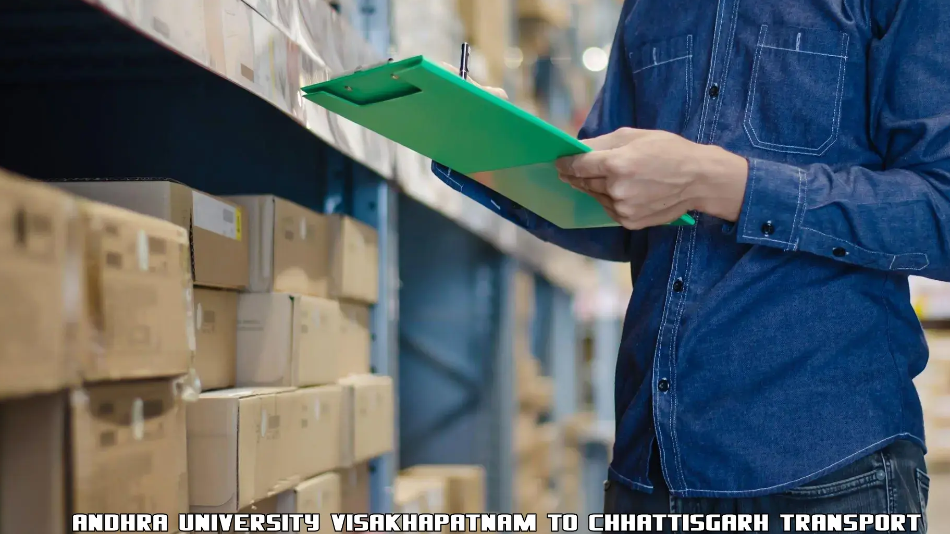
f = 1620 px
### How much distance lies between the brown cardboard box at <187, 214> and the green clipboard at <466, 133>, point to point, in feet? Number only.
1.0

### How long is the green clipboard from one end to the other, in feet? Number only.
1.2

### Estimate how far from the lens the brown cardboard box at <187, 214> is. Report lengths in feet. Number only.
5.2

